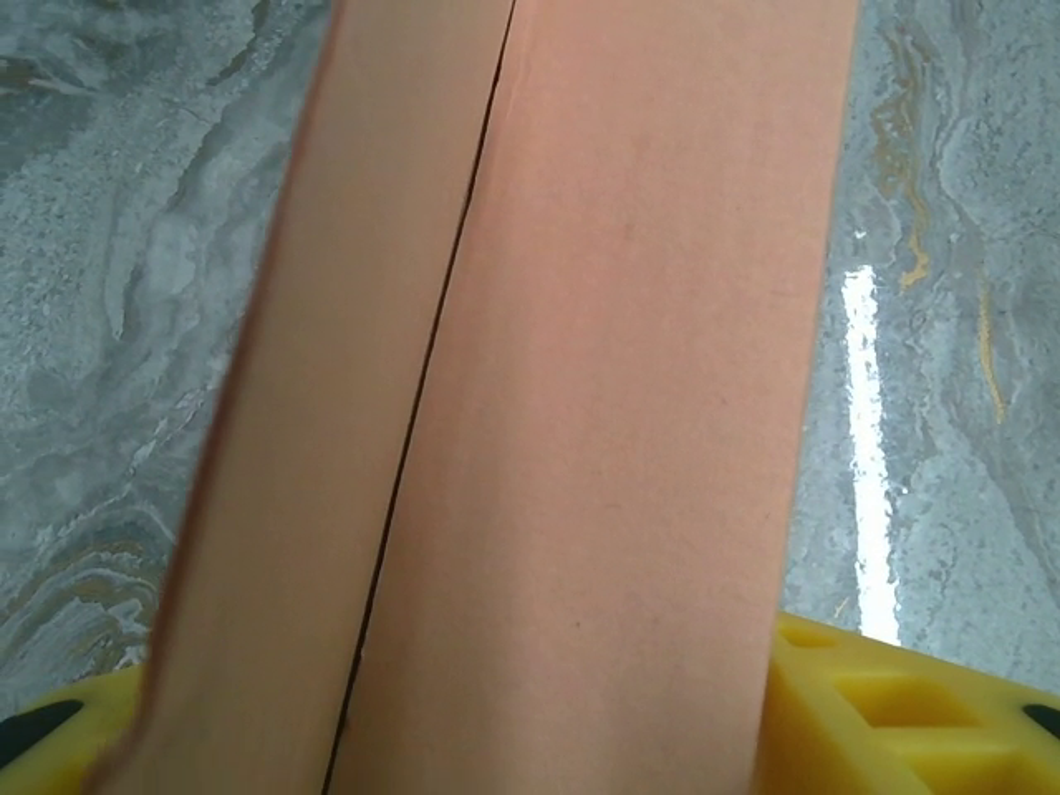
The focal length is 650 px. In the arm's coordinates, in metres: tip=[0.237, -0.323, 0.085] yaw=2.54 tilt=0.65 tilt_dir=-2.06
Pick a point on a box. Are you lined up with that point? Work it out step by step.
Box: at (613, 414)
Where the gripper would land if it went straight down: (547, 643)
Error right in the image ≈ 0.010 m
Error up in the image ≈ 0.028 m
Image right, in the arm's axes = (cos(yaw), sin(yaw)) = (cos(2.54), sin(2.54)) = (-0.824, 0.566)
Image up, in the arm's axes = (-sin(yaw), cos(yaw)) = (-0.566, -0.824)
Move = error right · image right + error up · image up = 0.010 · (-0.824, 0.566) + 0.028 · (-0.566, -0.824) = (-0.024, -0.017) m
Target = tip + move = (0.237, -0.323) + (-0.024, -0.017) = (0.213, -0.340) m
Length of the move = √((-0.024)² + (-0.017)²) = 0.029 m
Lined up (within 0.02 m)? 0.029 ≥ 0.02, so no
